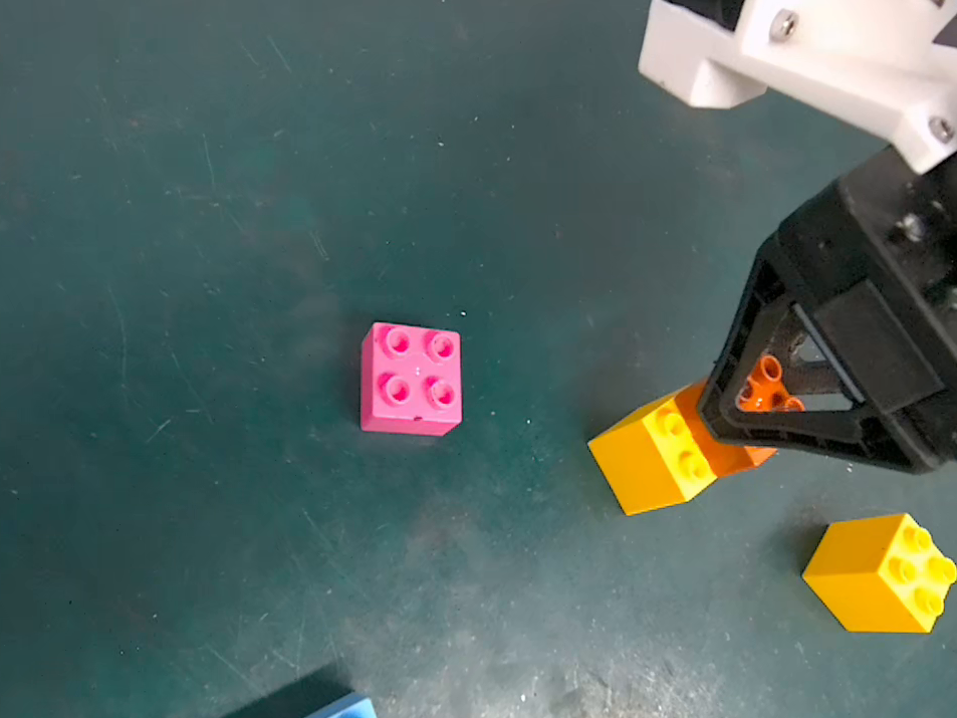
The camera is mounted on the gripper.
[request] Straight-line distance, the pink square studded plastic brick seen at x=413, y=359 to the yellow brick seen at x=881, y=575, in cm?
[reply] approx. 19.4cm
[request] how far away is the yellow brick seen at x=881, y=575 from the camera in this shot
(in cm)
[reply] approx. 25.8cm
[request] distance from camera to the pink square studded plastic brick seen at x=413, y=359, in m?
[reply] approx. 0.228m
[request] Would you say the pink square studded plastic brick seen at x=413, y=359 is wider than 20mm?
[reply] yep
